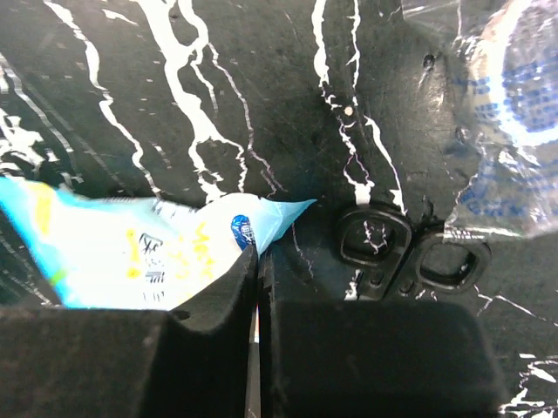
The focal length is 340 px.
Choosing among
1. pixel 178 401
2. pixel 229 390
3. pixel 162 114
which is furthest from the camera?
pixel 162 114

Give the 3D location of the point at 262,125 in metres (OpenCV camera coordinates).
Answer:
(-0.006, -0.032, 0.128)

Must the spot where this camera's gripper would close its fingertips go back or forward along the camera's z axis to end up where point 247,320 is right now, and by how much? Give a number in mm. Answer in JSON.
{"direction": "back", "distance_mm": 40}

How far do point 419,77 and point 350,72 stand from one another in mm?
21

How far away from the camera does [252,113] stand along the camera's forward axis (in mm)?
126

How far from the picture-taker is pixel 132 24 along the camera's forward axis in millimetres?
118

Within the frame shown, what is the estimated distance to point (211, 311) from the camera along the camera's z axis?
7.4cm

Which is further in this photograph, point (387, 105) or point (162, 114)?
point (162, 114)

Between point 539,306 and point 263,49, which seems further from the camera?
point 539,306

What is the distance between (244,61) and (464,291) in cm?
12.7

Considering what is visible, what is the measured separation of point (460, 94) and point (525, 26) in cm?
2.7

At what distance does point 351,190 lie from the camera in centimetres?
13.4

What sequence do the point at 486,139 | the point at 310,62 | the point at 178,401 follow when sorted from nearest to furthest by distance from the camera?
the point at 178,401 < the point at 486,139 < the point at 310,62

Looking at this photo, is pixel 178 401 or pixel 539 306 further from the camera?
pixel 539 306

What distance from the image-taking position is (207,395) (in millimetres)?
59

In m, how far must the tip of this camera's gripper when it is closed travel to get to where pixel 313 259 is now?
0.03

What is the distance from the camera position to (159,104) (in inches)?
5.25

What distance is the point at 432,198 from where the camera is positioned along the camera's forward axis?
5.02 inches

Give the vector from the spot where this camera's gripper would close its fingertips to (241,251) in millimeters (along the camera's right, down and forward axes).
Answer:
(-7, -1, -11)

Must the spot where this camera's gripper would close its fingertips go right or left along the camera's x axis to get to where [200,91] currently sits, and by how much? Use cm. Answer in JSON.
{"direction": "left", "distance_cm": 2.1}

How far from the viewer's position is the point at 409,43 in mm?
101

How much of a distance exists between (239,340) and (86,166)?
0.412ft

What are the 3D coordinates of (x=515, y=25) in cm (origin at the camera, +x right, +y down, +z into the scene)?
(5.4, -4.3, 7.8)

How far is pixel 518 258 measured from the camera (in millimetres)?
133

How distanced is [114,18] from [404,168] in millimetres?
115

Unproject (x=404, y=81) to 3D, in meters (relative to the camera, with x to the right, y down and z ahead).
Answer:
(0.039, -0.041, 0.107)

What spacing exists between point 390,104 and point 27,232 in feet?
0.54
